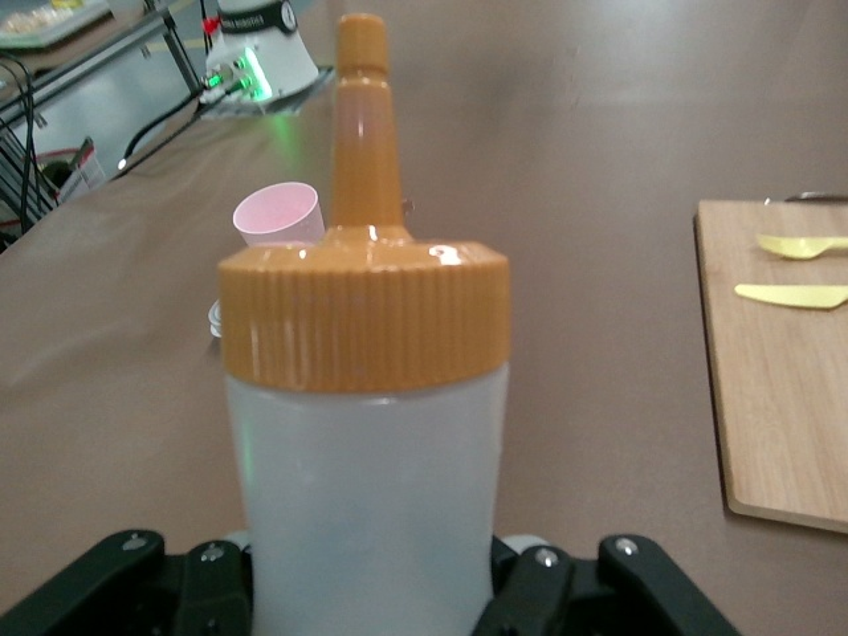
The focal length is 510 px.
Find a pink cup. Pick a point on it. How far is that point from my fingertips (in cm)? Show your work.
Where the fingertips would meet: at (393, 507), depth: about 16.4 cm
Pink cup: at (278, 213), depth: about 46.0 cm
Ahead = object depth - fingertip depth = 46.0 - 16.4 = 29.6 cm
Right of the fingertips: about -12.2 cm
Down from the fingertips: about -15.5 cm
Total distance = sqrt(ahead^2 + right^2 + down^2) = sqrt(29.6^2 + (-12.2)^2 + (-15.5)^2) = 35.6 cm
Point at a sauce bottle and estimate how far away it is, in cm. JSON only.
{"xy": [365, 504], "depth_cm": 8.0}
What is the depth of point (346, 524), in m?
0.081
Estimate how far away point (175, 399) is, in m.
0.480
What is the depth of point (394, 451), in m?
0.078
